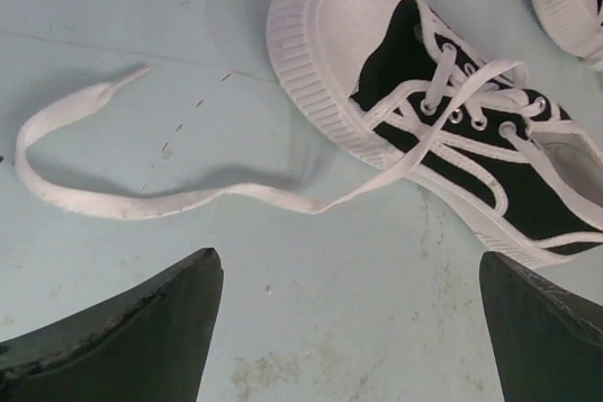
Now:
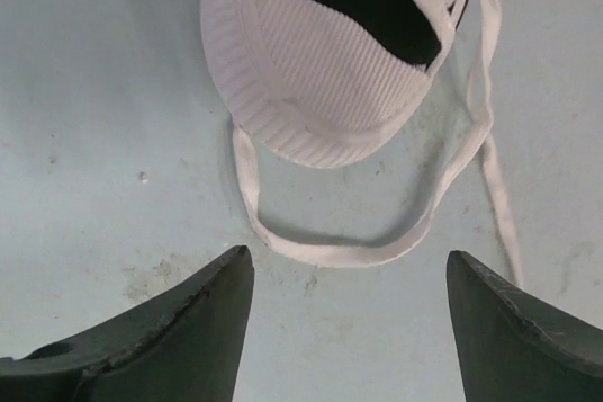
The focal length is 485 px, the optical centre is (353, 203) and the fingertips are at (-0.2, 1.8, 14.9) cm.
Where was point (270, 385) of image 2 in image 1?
out of view
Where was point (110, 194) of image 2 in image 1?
[244, 297]
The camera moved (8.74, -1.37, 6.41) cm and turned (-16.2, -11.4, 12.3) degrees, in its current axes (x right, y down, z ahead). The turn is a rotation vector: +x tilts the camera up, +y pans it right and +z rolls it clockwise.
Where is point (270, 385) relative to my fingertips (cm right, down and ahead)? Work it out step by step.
Match in image 1: out of view, so can't triangulate
Depth ≈ 20.8 cm
Right of the camera = (x - centre x) * depth / focal length = (270 - 353) * 20.8 / 485 = -3.6 cm
Down from the camera = (y - centre y) * depth / focal length = (385 - 203) * 20.8 / 485 = 7.8 cm
Offset = (right, down, depth) - fingertips = (-3.6, 7.8, 20.8) - (-0.2, 1.8, 14.9) = (-3.4, 6.0, 5.9) cm
Between the fingers? no
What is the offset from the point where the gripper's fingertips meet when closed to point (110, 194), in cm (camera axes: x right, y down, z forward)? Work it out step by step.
Match in image 1: (244, 297)
Lens distortion: small
Corrected for the turn = (244, 297) rotated by (16.2, 11.4, -12.3) degrees = (350, 169)
Parallax in x = 350 - 110 = 240 px
Pixels from centre = 350 - 353 = -3 px
Depth = (focal length * move right - pixels from centre * move ahead) / parallax = (485 * 8.74 - (-3) * 6.41) / 240 = (4238.9 - (-19.23)) / 240 = 4258.13 / 240 = 17.7 cm
Right of the camera = (x - centre x) * depth / focal length = (110 - 353) * 17.7 / 485 = -8.9 cm
Down from the camera = (y - centre y) * depth / focal length = (194 - 203) * 17.7 / 485 = -0.3 cm
Offset = (right, down, depth) - fingertips = (-8.9, -0.3, 17.7) - (-0.2, 1.8, 14.9) = (-8.7, -2.1, 2.8) cm
Between the fingers? no
